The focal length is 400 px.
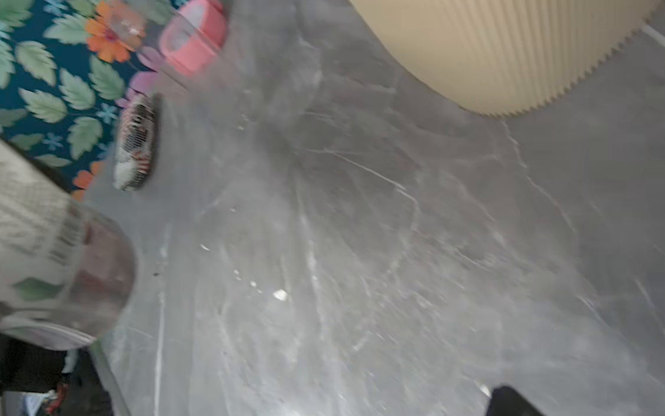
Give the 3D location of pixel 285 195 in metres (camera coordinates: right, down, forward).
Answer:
(-0.049, -0.012, 0.402)

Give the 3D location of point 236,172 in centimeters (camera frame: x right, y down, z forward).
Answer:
(-11.5, -4.0, 45.7)

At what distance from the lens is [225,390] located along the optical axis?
14.02 inches

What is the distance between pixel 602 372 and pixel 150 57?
2.515 feet

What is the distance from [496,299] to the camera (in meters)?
0.28

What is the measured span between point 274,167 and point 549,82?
25.6cm

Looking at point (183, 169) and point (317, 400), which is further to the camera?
point (183, 169)

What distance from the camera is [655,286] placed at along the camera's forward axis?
241mm

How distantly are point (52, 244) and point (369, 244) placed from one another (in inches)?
9.41

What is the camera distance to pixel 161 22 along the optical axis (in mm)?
699

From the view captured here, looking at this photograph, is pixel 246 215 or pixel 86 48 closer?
pixel 246 215

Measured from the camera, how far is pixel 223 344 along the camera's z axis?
0.38 m

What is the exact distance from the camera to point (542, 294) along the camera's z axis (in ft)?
0.87

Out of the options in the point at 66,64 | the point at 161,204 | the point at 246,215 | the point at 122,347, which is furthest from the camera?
the point at 66,64

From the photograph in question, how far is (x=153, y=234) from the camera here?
0.50 metres

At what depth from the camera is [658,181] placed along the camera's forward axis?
25.6 cm

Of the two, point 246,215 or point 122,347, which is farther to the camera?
point 122,347

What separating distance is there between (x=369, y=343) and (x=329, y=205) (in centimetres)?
11.9

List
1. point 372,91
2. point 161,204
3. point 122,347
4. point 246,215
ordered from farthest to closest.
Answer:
point 161,204
point 122,347
point 246,215
point 372,91

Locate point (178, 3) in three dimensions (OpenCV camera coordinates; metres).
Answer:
(-0.299, -0.369, 0.715)

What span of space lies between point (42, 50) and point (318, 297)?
2.010ft

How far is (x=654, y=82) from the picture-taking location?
0.903ft

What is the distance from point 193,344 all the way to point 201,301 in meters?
0.04
